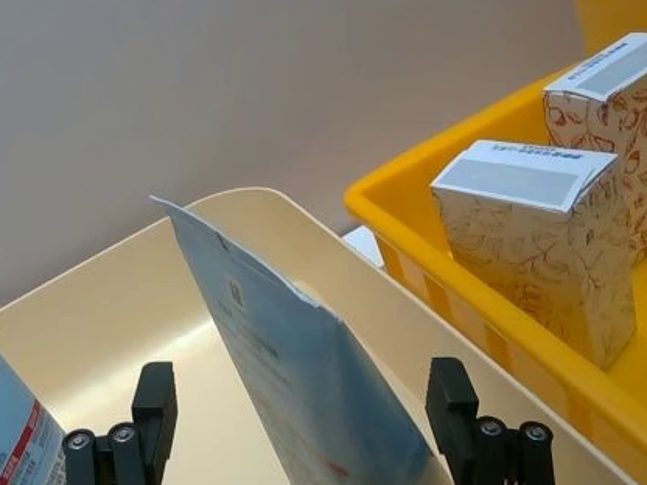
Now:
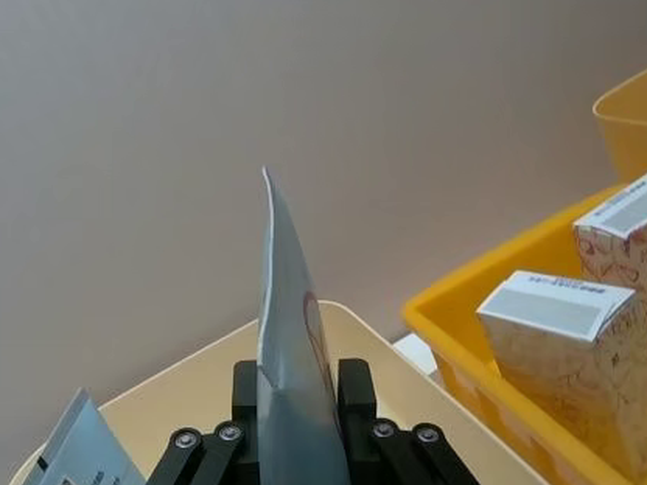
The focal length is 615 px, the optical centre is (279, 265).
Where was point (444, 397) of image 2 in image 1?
[392, 285]
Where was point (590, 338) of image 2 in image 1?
[564, 208]
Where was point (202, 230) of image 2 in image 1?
[114, 102]
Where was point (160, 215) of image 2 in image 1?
[62, 81]
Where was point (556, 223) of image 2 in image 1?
[519, 99]
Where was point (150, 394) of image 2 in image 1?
[58, 294]
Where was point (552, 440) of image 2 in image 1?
[515, 329]
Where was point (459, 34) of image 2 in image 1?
out of view
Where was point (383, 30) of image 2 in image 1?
out of view
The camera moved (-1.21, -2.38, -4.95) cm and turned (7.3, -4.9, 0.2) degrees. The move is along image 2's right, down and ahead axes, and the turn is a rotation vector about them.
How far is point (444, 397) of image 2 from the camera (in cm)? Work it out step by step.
In image 1: (392, 285)
Lens distortion: small
Corrected for the turn = (392, 285) rotated by (-7.3, 4.9, -0.2) degrees = (449, 365)
Parallax in y = 365 - 397 = -32 px
Pixels from centre = 365 - 265 = 100 px
Depth = (focal length * move down - pixels from centre * move ahead) / parallax = (615 * (-2.38) - 100 * (-4.95)) / (-32) = (-1463.7 - (-495)) / (-32) = -968.7 / (-32) = 30.3 cm
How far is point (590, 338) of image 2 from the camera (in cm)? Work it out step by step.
In image 1: (564, 208)
Lens distortion: small
Corrected for the turn = (564, 208) rotated by (-7.3, 4.9, -0.2) degrees = (629, 285)
Parallax in y = 285 - 338 = -53 px
Pixels from centre = 285 - 265 = 20 px
Depth = (focal length * move down - pixels from centre * move ahead) / parallax = (615 * (-2.38) - 20 * (-4.95)) / (-53) = (-1463.7 - (-99)) / (-53) = -1364.7 / (-53) = 25.7 cm
